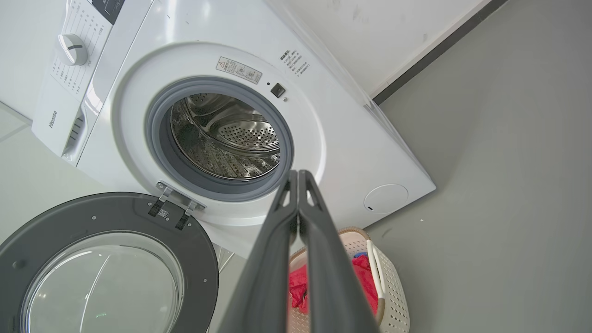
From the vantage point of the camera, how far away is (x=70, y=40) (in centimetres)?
38.4

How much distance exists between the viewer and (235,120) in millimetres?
865

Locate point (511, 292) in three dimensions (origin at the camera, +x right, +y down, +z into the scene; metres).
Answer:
(0.381, 0.223, 0.378)

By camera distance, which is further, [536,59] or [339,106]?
[536,59]

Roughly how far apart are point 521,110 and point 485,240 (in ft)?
1.142

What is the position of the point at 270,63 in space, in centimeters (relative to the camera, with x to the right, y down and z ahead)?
(-3.9, -17.6, 39.7)

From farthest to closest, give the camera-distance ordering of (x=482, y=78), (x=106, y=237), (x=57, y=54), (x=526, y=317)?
(x=482, y=78), (x=106, y=237), (x=57, y=54), (x=526, y=317)

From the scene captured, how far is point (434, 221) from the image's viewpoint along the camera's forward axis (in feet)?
1.835

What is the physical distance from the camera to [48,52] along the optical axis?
0.412 metres

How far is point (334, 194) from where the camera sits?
58.3 centimetres

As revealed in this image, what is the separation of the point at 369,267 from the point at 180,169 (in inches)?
20.92

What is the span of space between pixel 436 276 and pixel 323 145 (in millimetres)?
374

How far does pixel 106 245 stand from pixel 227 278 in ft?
2.655

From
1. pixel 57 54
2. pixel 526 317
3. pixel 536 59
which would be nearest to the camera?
pixel 526 317

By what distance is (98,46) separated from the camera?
0.396 m

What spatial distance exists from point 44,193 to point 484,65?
5.898 ft

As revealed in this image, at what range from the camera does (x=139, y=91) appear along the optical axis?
1.484 ft

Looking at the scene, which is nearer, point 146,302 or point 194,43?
point 194,43

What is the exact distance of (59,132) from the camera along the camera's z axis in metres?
0.502

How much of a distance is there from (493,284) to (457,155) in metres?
0.330

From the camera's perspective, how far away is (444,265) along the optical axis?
48.6 cm

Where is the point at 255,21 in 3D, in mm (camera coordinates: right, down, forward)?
(-59, -226, 361)
